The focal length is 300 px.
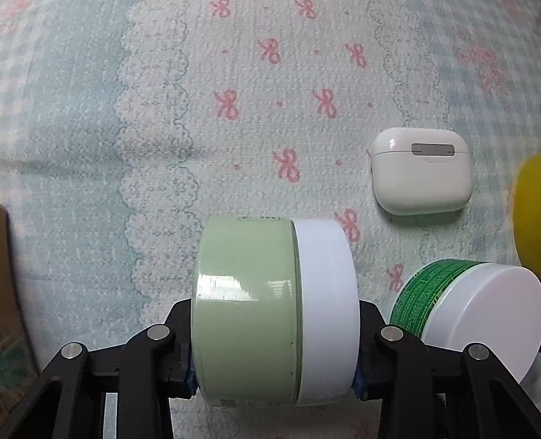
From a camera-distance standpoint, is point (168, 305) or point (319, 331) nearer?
point (319, 331)

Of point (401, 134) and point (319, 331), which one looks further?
point (401, 134)

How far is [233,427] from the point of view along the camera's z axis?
0.422ft

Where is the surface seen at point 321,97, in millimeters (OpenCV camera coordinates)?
(25, -59, 136)

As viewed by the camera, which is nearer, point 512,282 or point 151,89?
point 512,282

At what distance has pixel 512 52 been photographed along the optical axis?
15.3cm

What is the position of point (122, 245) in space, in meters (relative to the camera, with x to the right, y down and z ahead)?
(-0.069, 0.013, 0.127)

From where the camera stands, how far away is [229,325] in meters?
0.07

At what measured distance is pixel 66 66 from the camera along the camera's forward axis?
0.12m

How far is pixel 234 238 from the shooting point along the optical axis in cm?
8.4

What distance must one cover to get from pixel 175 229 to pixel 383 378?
0.334ft

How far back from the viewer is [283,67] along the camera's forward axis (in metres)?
0.14

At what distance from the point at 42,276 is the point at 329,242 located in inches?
5.66

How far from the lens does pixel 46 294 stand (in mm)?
122

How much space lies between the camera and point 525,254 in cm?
14.0

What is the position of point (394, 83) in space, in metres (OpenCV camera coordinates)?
(0.067, -0.073, 0.141)

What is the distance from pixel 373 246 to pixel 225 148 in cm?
8.2

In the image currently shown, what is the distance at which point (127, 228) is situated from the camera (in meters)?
0.13

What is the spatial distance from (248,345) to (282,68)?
4.91 inches

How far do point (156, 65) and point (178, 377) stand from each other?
137 mm

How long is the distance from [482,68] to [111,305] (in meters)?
0.27
